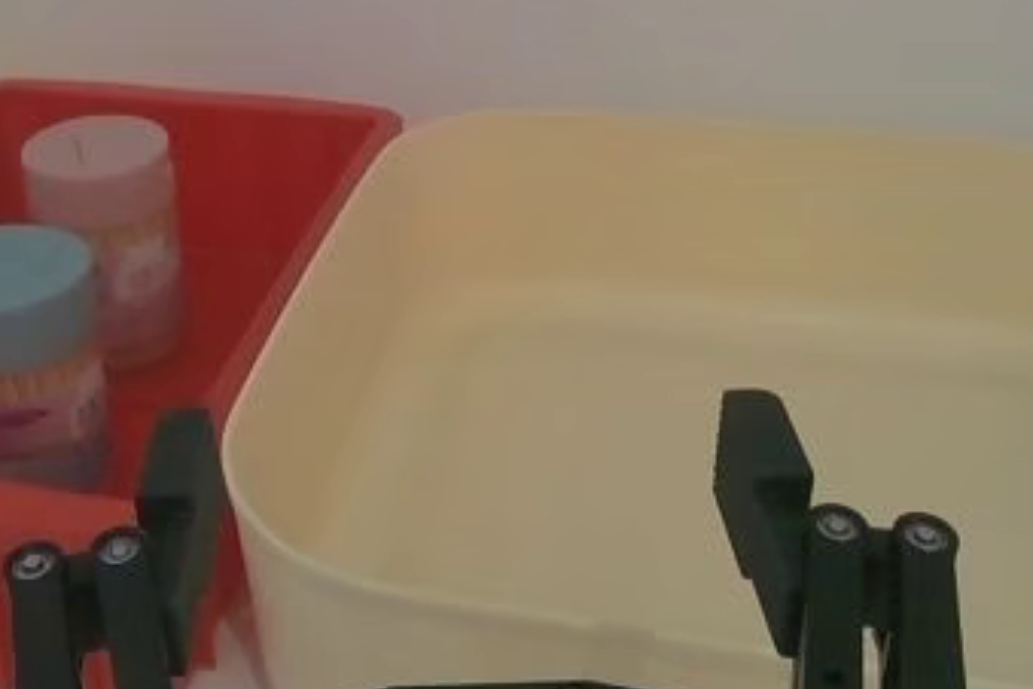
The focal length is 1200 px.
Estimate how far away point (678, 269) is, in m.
0.446
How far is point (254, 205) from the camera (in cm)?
48.1
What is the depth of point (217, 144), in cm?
47.6
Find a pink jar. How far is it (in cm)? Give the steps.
Pixel: (102, 166)
Opposite edges: (92, 116), (120, 367)
Size in pixels = sqrt((120 - 92)**2 + (367 - 116)**2) = 253 px
Physical size ~ 8.6 cm
Distance from the camera = focal length * physical size / size in pixels = 1200 * 8.6 / 253 = 40.8 cm
